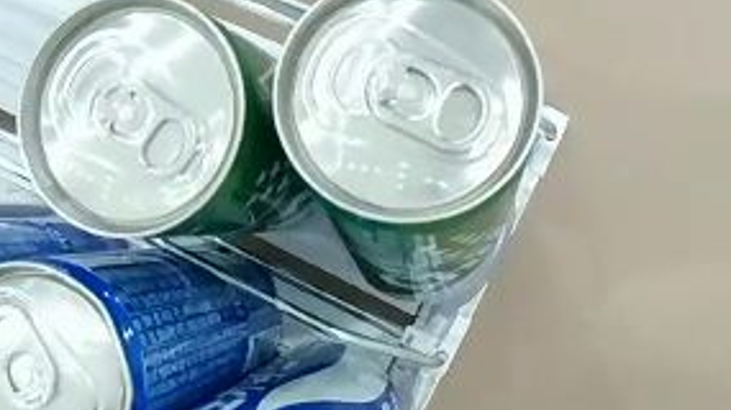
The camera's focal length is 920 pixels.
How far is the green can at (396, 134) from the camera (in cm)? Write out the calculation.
True size ≈ 5.1 cm
Edge pixels: (314, 188), (532, 48)
Size in pixels = sqrt((532 - 314)^2 + (188 - 48)^2) = 259 px
Distance = focal length * true size / size in pixels = 920 * 5.1 / 259 = 18.1 cm
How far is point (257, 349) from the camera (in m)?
0.288
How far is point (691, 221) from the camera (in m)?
0.294
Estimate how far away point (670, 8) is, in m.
0.287
